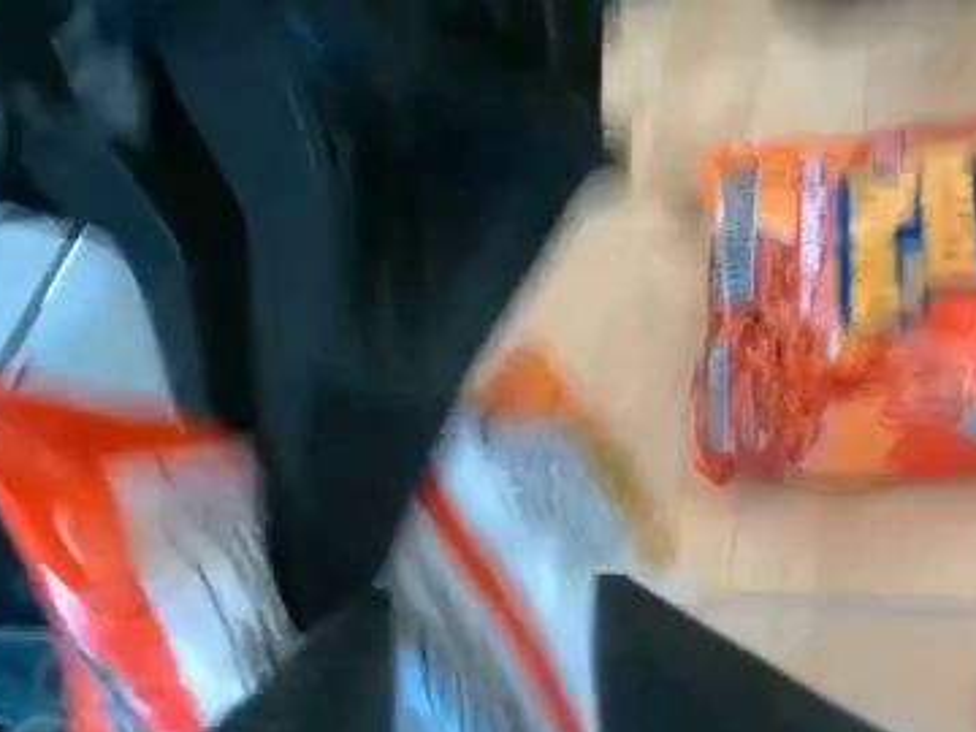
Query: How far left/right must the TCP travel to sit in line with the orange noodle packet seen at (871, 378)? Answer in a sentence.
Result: I'd say 5.7 inches to the right.
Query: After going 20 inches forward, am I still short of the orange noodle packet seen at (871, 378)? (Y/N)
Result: N.
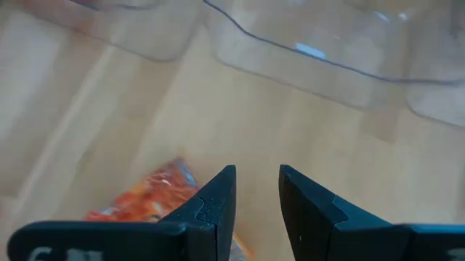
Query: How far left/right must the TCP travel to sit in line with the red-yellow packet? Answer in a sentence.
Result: I'd say 3.0 inches to the left.
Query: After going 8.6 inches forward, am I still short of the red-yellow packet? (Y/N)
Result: N.
